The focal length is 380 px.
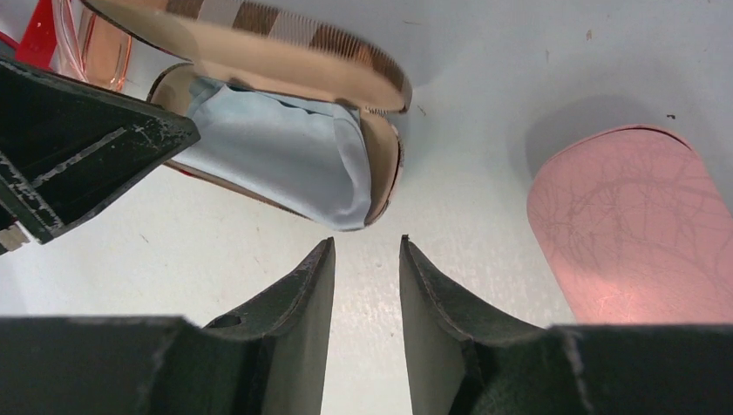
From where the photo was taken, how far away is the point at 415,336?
0.100m

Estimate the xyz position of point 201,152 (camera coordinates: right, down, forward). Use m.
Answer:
(-0.091, -0.031, 0.209)

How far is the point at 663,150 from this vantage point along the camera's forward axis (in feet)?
0.419

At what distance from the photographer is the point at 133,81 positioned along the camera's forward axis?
0.824ft

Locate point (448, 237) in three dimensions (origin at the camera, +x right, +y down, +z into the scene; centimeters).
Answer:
(4.2, 1.6, 19.5)

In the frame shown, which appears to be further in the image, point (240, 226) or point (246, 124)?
point (240, 226)

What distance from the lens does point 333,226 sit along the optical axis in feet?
0.596

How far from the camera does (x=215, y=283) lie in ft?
0.870

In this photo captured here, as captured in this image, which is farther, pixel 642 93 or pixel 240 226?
pixel 240 226

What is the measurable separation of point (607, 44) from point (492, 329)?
14.4 centimetres

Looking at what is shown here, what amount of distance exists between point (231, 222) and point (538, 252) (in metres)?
0.185

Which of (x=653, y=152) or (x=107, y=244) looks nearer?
(x=653, y=152)

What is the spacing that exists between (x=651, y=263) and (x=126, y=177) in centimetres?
22.1

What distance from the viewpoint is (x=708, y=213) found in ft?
0.402

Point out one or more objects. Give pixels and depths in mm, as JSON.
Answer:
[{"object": "pink case", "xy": [625, 224], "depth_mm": 132}]

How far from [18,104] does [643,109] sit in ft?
0.805

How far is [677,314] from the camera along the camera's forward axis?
13.1 cm

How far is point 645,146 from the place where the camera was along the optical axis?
13.0cm
